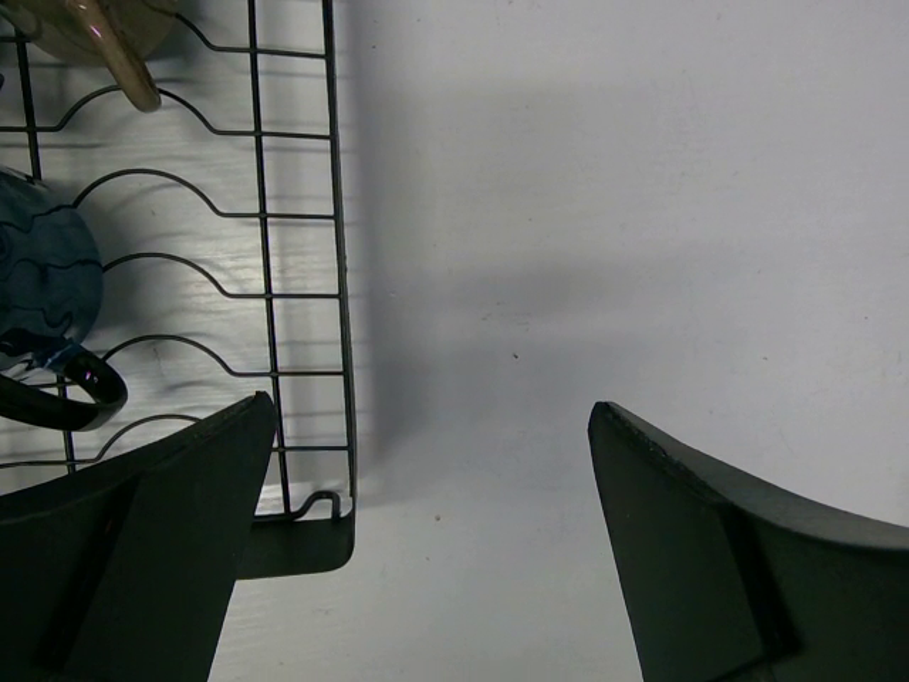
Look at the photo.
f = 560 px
required lateral move for the dark blue mug:
Left.
end effector lateral offset to the tan handled cup:
11.7cm to the left.
forward distance from fingertips along the gripper's pointing direction to the tan handled cup:
12.9cm.
lens-to-dark blue mug distance:
20.0cm.
